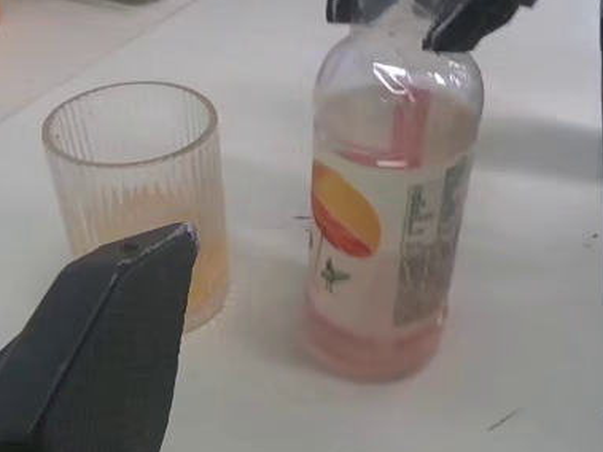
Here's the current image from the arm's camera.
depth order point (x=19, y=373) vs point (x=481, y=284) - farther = Point (x=481, y=284).
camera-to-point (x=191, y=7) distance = 63.2 centimetres.
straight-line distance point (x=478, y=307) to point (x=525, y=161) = 14.8 centimetres.
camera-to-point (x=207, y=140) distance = 24.8 centimetres.
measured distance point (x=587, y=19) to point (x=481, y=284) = 43.5 centimetres.
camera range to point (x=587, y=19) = 61.4 centimetres.
